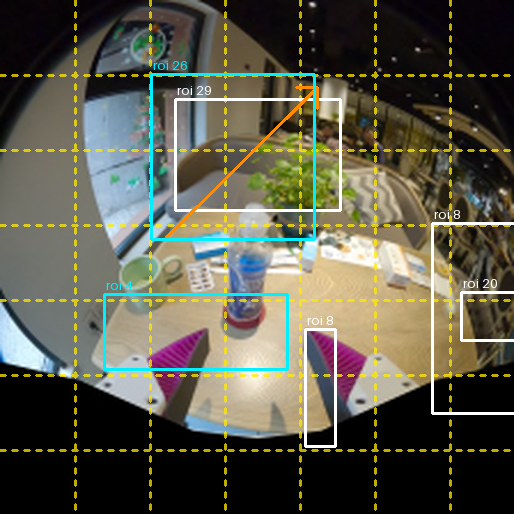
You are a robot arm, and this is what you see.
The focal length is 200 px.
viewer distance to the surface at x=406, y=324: 40 cm
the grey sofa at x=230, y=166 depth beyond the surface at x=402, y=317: 108 cm
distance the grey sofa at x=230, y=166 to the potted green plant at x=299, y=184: 119 cm
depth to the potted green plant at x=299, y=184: 49 cm
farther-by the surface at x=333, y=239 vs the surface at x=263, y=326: 25 cm
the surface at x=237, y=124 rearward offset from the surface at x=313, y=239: 163 cm
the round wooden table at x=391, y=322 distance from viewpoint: 41 cm
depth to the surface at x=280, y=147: 136 cm
